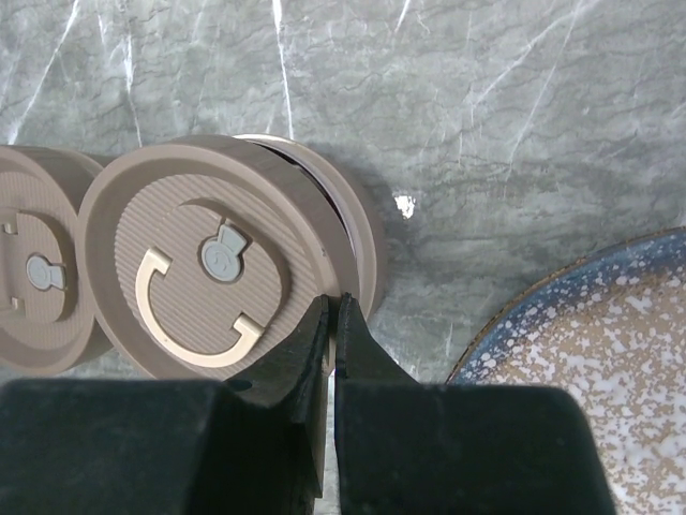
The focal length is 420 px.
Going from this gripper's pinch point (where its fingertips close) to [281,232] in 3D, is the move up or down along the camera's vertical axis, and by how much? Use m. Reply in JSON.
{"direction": "up", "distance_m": 0.026}

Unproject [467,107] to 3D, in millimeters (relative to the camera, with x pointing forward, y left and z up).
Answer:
(198, -55, 69)

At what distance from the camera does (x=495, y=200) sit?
0.654ft

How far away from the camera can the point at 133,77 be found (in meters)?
0.249

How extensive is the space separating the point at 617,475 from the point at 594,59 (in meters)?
0.186

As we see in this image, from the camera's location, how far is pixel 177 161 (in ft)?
0.474

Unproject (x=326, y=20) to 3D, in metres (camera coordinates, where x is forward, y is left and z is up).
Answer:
(0.212, 0.012, 0.118)

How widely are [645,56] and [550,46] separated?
38 mm

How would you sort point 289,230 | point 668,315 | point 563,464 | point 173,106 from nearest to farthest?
point 563,464 → point 289,230 → point 668,315 → point 173,106

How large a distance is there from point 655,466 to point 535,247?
0.109m

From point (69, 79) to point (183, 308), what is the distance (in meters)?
0.196

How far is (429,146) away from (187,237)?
0.120m

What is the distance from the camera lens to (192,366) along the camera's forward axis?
0.181m

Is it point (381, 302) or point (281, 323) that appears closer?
point (281, 323)

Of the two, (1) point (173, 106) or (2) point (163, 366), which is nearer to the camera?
(2) point (163, 366)

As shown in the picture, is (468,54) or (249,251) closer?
(249,251)

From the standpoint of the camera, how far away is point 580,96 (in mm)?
184

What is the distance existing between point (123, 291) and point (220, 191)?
71 millimetres

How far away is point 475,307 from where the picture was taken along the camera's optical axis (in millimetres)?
208

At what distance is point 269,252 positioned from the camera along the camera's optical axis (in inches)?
5.82

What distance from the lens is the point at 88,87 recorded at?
0.259 metres

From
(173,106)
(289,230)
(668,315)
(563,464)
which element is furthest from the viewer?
(173,106)

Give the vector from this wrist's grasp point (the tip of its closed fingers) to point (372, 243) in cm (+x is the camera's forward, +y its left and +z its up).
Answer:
(4.7, -1.5, 2.4)

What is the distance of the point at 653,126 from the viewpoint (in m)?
0.178

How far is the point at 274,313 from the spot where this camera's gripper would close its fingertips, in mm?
24

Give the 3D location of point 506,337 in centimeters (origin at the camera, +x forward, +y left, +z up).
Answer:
(18.9, -7.0, -3.7)

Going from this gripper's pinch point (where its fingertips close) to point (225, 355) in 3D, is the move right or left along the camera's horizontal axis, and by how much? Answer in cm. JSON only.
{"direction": "left", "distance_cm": 4.5}
